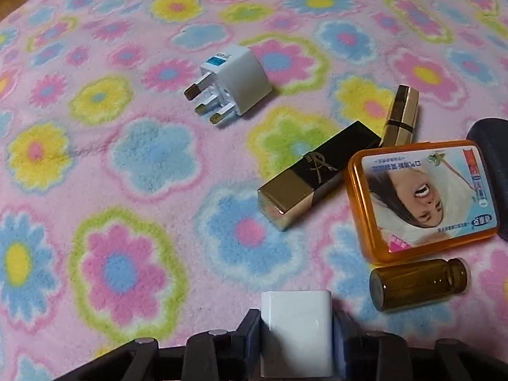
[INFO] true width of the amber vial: 0.022 m
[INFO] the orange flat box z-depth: 0.159 m
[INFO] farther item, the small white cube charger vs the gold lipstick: the gold lipstick
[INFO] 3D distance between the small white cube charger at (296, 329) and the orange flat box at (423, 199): 0.088 m
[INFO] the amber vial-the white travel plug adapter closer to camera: the amber vial
